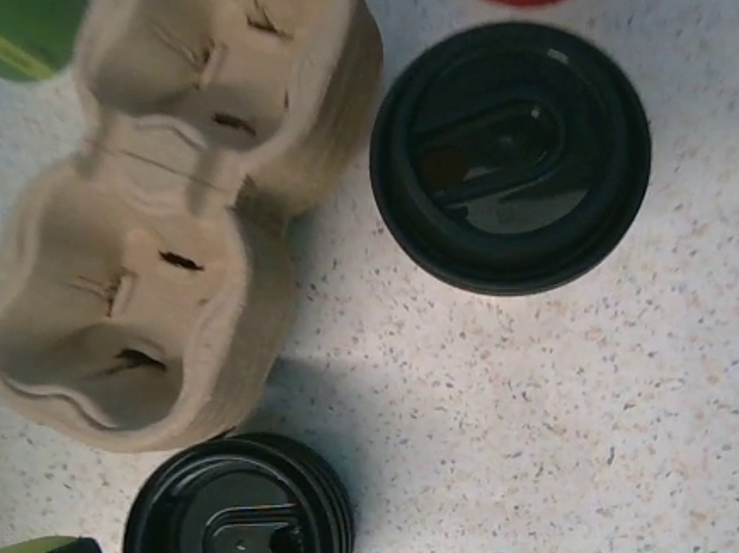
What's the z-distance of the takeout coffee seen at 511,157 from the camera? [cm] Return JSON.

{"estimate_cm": 20}

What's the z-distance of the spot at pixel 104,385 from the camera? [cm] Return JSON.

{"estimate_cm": 26}

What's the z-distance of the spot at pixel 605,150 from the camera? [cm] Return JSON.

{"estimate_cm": 20}

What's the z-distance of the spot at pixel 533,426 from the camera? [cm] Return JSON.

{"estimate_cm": 30}

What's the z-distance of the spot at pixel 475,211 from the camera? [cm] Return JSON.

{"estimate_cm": 20}

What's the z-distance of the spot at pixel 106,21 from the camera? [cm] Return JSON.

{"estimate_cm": 27}

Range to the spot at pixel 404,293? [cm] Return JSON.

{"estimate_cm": 32}

